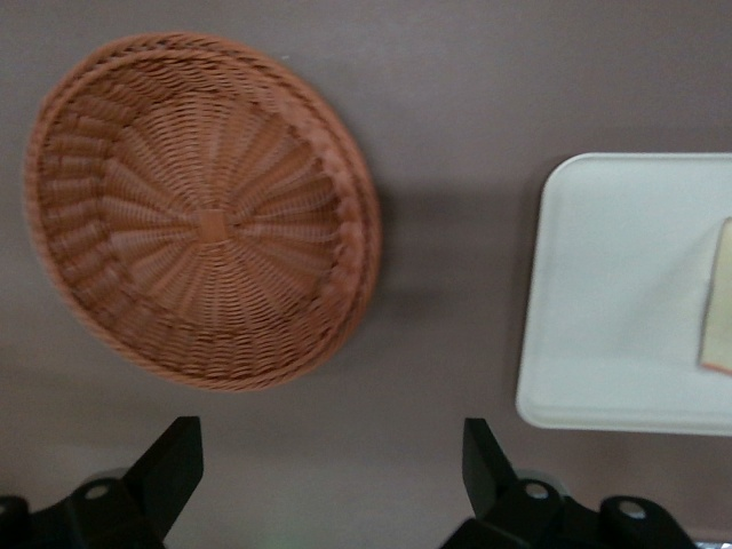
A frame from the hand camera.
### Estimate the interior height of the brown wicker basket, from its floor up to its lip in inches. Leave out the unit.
1.8

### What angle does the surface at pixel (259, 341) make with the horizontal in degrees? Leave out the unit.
52

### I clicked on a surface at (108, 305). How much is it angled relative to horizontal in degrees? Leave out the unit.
61

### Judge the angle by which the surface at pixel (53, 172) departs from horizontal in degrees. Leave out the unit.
59

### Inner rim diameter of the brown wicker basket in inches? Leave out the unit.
10.8

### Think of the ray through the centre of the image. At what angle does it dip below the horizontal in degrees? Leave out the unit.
69

